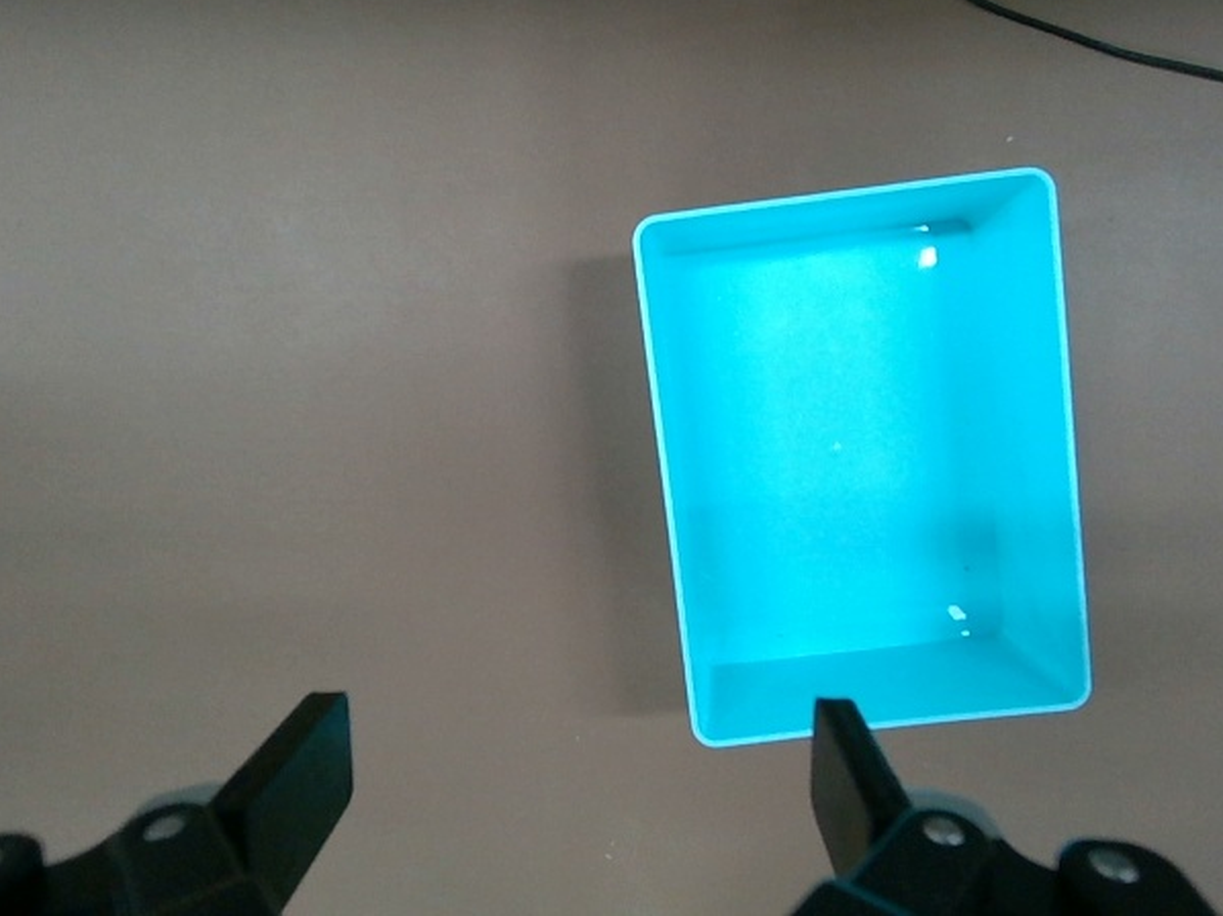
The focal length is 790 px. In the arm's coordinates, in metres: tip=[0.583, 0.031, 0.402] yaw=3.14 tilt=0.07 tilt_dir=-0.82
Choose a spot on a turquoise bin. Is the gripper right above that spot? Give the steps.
Turquoise bin: at (673, 483)
Where the gripper would land: (648, 475)
Gap right in the image ≈ 0.018 m
Gap up in the image ≈ 0.005 m
Image right, in the arm's axes = (cos(yaw), sin(yaw)) = (cos(3.14), sin(3.14)) = (-1.000, 0.002)
Image up, in the arm's axes = (-sin(yaw), cos(yaw)) = (-0.002, -1.000)
Move = gap right × image right + gap up × image up = 0.018 × (-1.000, 0.002) + 0.005 × (-0.002, -1.000) = (-0.018, -0.005) m
Goal = tip + move = (0.583, 0.031) + (-0.018, -0.005) = (0.565, 0.026) m
Length of the move = √((-0.018)² + (-0.005)²) = 0.019 m
Lined up (within 0.02 m)? 0.019 < 0.02, so yes
